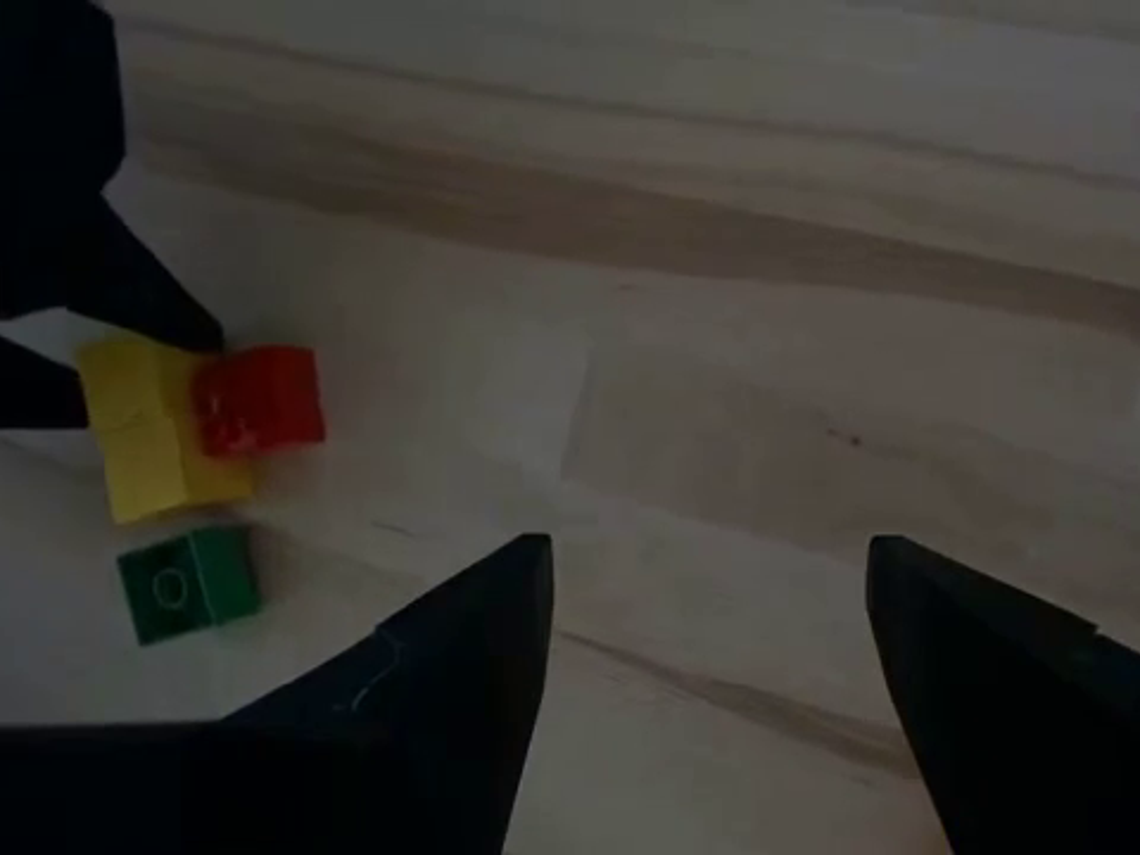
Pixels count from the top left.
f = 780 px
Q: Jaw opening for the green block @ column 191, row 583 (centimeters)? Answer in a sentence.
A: Edge to edge, the green block @ column 191, row 583 spans 3.9 centimeters.
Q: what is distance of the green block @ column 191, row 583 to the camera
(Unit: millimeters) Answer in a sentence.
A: In camera coordinates, the green block @ column 191, row 583 has a depth of 251 millimeters.
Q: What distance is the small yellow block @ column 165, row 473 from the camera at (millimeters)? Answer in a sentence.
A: The camera sees the small yellow block @ column 165, row 473 at a depth of 242 millimeters.
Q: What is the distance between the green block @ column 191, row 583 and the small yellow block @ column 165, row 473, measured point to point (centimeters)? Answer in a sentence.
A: The distance from the green block @ column 191, row 583 to the small yellow block @ column 165, row 473 is 3.8 centimeters.
